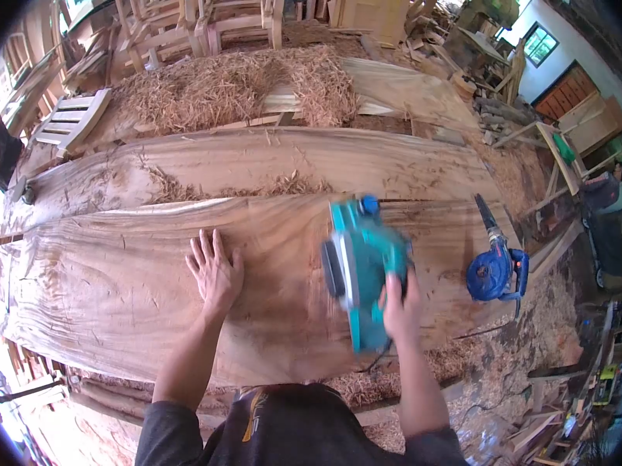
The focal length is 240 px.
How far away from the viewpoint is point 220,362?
0.425m

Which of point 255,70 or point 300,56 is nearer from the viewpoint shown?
point 255,70

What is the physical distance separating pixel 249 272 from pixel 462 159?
2.879 ft

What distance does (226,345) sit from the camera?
0.438 metres

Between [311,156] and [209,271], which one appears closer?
[209,271]

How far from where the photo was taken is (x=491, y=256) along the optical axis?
53.6cm

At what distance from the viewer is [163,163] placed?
0.580 metres

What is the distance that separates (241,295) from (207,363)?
0.543 feet

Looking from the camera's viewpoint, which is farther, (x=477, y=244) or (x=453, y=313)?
(x=477, y=244)

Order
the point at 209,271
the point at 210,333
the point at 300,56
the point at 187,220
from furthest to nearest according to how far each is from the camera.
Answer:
the point at 300,56, the point at 187,220, the point at 209,271, the point at 210,333

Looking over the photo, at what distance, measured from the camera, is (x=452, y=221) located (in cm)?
67.4

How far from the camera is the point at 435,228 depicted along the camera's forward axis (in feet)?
2.144

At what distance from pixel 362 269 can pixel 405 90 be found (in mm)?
877

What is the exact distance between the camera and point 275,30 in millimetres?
1029

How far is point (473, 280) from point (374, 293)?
0.376 meters

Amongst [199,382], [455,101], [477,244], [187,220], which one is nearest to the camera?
[199,382]

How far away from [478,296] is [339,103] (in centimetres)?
76.0

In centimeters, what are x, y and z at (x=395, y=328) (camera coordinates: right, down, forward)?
(13.5, 15.4, 34.5)

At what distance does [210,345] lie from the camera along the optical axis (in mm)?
375

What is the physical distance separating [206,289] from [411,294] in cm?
38.7

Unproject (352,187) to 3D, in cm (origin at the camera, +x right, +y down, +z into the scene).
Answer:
(11.5, -12.5, 64.5)

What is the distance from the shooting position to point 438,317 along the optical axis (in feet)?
1.826

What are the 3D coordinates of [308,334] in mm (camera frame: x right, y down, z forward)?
(-6, 214, 471)
